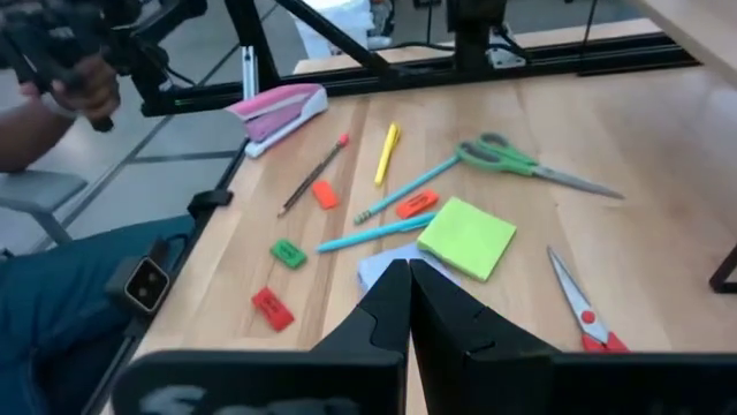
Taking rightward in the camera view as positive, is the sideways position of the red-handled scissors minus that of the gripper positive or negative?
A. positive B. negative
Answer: A
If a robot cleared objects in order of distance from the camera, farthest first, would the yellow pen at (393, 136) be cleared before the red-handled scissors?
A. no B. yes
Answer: B
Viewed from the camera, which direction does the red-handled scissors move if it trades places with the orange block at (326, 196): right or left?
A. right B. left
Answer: B
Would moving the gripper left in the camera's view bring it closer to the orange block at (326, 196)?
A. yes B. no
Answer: A
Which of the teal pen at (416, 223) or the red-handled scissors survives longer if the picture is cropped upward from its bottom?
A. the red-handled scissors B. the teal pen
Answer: B
